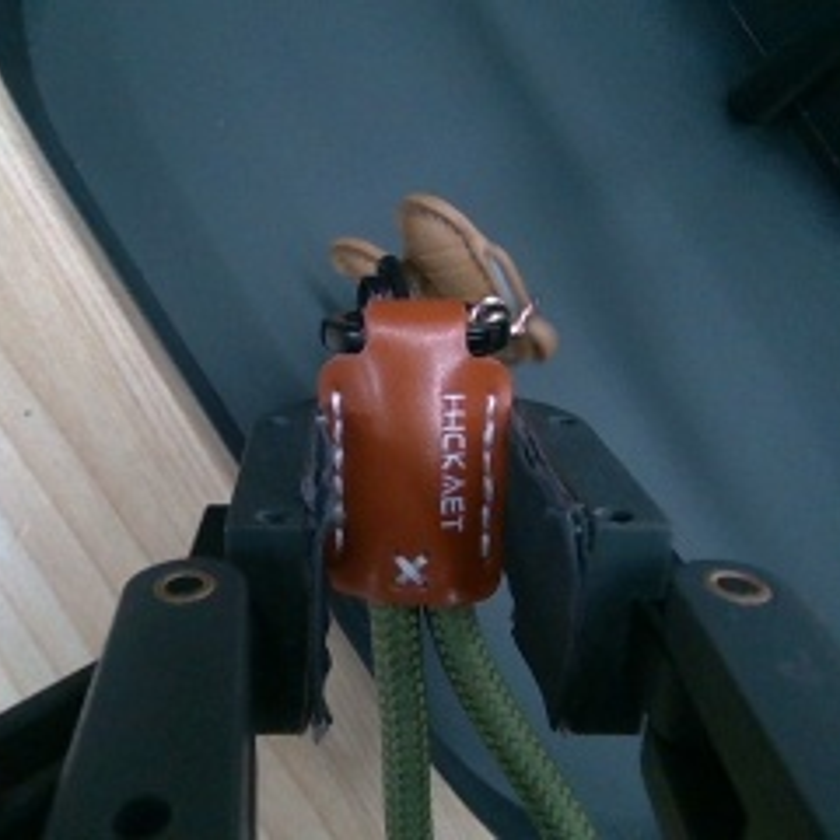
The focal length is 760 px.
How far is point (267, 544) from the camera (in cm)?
7.3
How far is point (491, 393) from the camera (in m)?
0.090
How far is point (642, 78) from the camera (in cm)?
17.8
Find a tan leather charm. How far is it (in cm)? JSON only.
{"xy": [414, 397], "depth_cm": 8.9}
